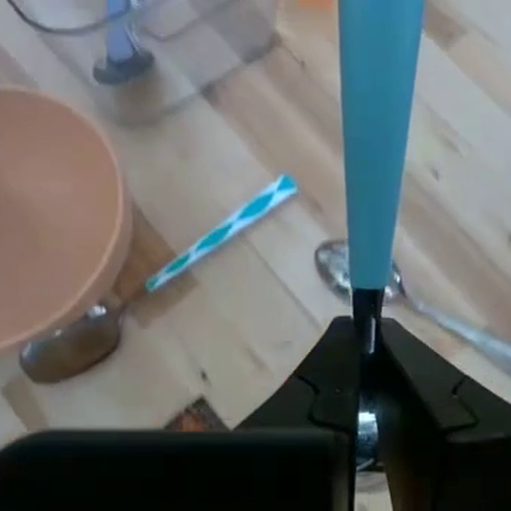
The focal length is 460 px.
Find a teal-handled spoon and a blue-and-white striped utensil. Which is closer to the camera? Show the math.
Teal-handled spoon: pixel (58, 355), depth ≈ 27.1 cm
Blue-and-white striped utensil: pixel (280, 190), depth ≈ 31.8 cm
Compare the depths: 27.1 < 31.8
Closer: teal-handled spoon
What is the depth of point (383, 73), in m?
0.063
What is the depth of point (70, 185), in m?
0.296
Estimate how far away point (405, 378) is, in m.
0.074
